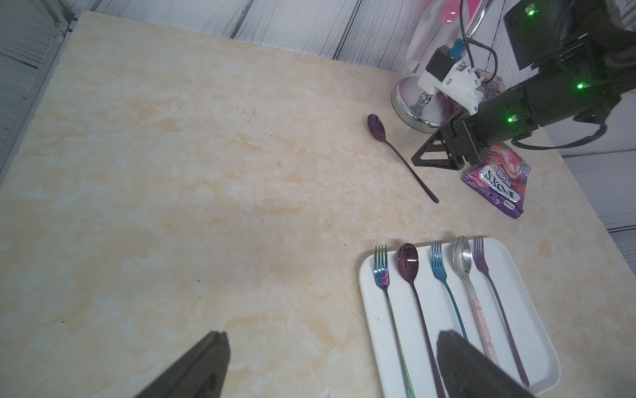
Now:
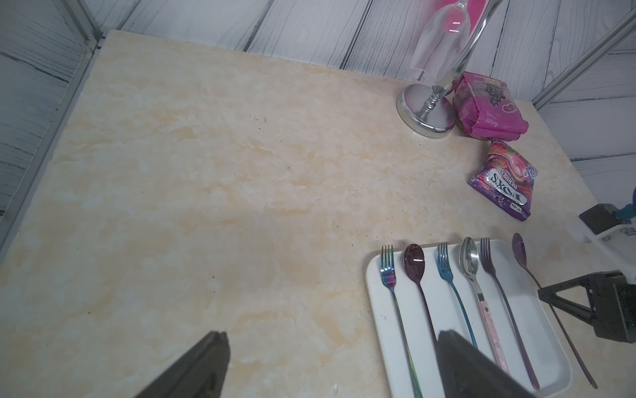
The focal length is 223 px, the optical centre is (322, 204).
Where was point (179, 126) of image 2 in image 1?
[161, 119]
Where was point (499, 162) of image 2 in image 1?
[494, 159]
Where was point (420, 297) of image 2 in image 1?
[413, 297]
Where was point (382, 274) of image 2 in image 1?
[375, 274]
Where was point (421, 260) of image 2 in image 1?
[415, 259]
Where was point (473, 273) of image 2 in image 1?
[466, 271]
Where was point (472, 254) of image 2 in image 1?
[465, 252]
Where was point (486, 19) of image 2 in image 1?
[484, 10]
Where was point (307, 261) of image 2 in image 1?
[298, 261]
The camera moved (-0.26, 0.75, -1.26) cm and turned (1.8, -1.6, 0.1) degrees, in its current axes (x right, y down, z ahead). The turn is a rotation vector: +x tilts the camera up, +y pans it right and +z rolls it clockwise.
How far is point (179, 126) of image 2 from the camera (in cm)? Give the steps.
Match in image 1: (161, 119)
Lens distortion: small
Corrected for the turn = (161, 119) rotated by (-1.8, 1.6, -0.1) degrees = (172, 129)
Shift in x = 172 - 179 = -7 px, too small to triangulate
Depth: about 34.1 cm
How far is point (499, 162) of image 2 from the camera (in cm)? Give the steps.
Match in image 1: (494, 159)
Lens distortion: small
Corrected for the turn = (494, 159) rotated by (-1.8, 1.6, -0.1) degrees = (503, 165)
Shift in x = 503 - 499 = 4 px, too small to triangulate
Depth: about 46.4 cm
